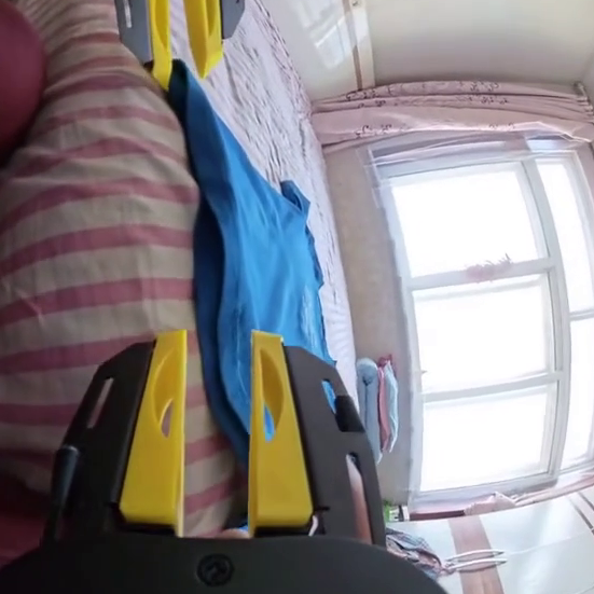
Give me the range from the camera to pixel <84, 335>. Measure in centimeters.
19.2 cm
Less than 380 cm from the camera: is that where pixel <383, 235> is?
Yep
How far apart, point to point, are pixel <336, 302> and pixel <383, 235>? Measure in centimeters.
151.4 cm
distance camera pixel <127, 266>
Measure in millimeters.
215 mm
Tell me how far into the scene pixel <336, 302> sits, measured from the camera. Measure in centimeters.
162.6 cm
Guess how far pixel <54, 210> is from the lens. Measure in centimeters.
19.5 cm
